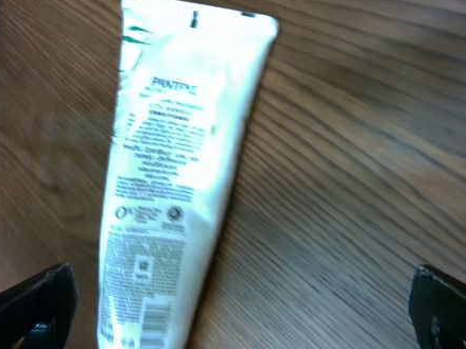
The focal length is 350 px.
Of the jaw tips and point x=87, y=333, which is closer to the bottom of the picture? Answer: Point x=87, y=333 is nearer the bottom of the picture than the jaw tips.
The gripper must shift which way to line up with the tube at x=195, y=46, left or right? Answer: That's left.
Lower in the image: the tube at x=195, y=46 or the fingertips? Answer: The fingertips are lower in the image.
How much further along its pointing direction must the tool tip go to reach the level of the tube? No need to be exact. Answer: 99 millimetres ahead.
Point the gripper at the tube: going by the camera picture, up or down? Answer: Direction: up.
